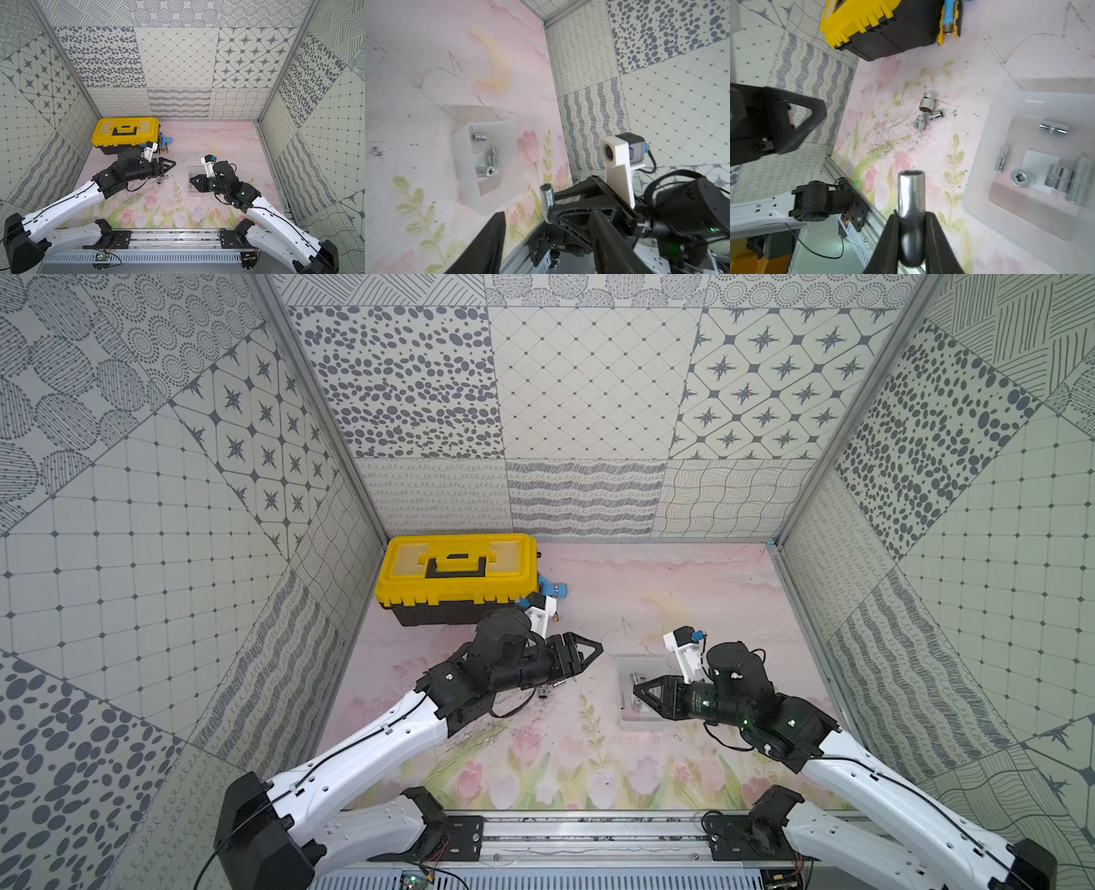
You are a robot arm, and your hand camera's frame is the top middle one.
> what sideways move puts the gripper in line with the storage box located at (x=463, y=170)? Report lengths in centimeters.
Left 14.7 centimeters.
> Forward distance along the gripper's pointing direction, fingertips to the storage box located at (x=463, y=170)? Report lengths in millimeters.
151 millimeters.
